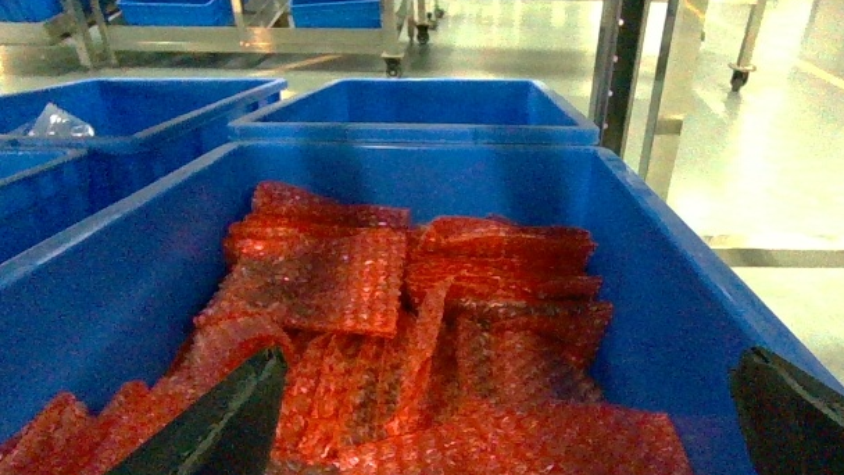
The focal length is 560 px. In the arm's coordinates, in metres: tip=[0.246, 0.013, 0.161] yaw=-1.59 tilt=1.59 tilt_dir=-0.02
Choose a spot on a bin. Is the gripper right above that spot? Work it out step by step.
Bin: pixel (651, 239)
Spot straight below the gripper: below the picture
Offset right in the picture ≈ 0.108 m
Offset up in the picture ≈ 0.217 m
Picture right, in the arm's axes = (cos(yaw), sin(yaw)) = (cos(-1.59), sin(-1.59)) = (-0.019, -1.000)
Picture up, in the arm's axes = (-sin(yaw), cos(yaw)) = (1.000, -0.019)
Move = offset right × picture right + offset up × picture up = 0.108 × (-0.019, -1.000) + 0.217 × (1.000, -0.019) = (0.215, -0.112) m
Goal = tip + move = (0.246, 0.013) + (0.215, -0.112) = (0.461, -0.099) m
Distance to move = √(0.215² + (-0.112)²) = 0.242 m
Lined up (within 0.02 m)? 0.242 ≥ 0.02, so no
